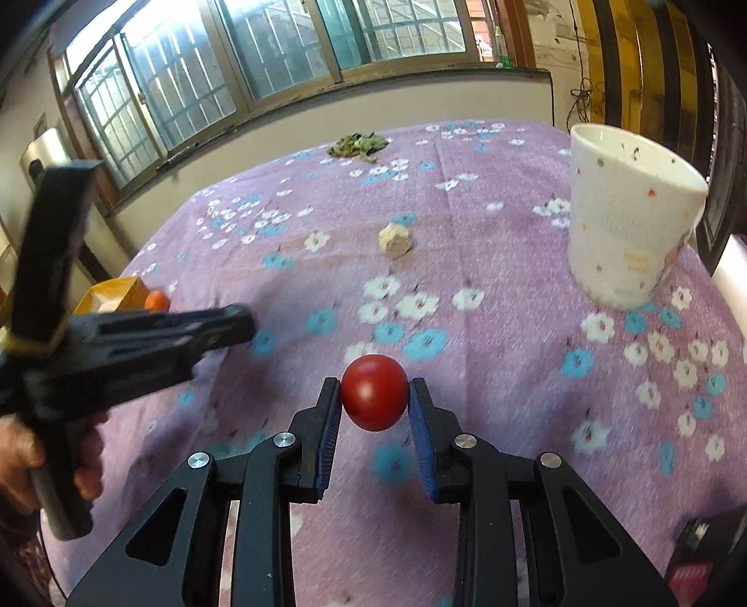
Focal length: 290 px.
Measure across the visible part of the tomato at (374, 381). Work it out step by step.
True span ≈ 3.2 cm
Edge pixels: (374, 354), (374, 431)
Apparent span = 431 - 354 = 77 px
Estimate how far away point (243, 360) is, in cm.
19.6
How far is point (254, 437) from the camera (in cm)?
15.2
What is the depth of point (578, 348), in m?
0.14
